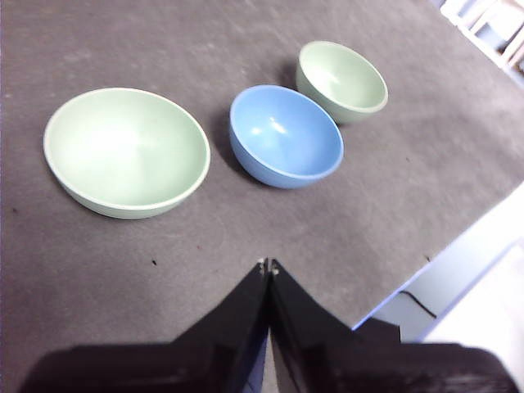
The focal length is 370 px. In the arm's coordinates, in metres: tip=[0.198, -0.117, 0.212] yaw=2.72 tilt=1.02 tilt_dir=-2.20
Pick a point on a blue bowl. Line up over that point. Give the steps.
Blue bowl: pixel (285, 136)
Spot straight below the gripper: (184, 383)
Gap right in the picture ≈ 0.091 m
Gap up in the picture ≈ 0.289 m
Picture right, in the arm's axes = (cos(yaw), sin(yaw)) = (cos(2.72), sin(2.72)) = (-0.912, 0.409)
Picture up, in the arm's axes = (-sin(yaw), cos(yaw)) = (-0.409, -0.912)
Move = gap right × picture right + gap up × picture up = 0.091 × (-0.912, 0.409) + 0.289 × (-0.409, -0.912) = (-0.201, -0.226) m
Goal = tip + move = (0.198, -0.117) + (-0.201, -0.226) = (-0.003, -0.343) m
Length of the move = √((-0.201)² + (-0.226)²) = 0.302 m
Lined up already (within 0.02 m)? 0.302 ≥ 0.02, so no
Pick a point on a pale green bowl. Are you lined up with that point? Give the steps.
Pale green bowl: pixel (126, 151)
Spot straight below the gripper: (184, 383)
Gap right in the picture ≈ -0.088 m
Gap up in the picture ≈ 0.210 m
Picture right, in the arm's axes = (cos(yaw), sin(yaw)) = (cos(2.72), sin(2.72)) = (-0.912, 0.409)
Picture up, in the arm's axes = (-sin(yaw), cos(yaw)) = (-0.409, -0.912)
Move = gap right × picture right + gap up × picture up = -0.088 × (-0.912, 0.409) + 0.210 × (-0.409, -0.912) = (-0.006, -0.228) m
Goal = tip + move = (0.198, -0.117) + (-0.006, -0.228) = (0.192, -0.345) m
Length of the move = √((-0.006)² + (-0.228)²) = 0.228 m
Lined up (within 0.02 m)? 0.228 ≥ 0.02, so no
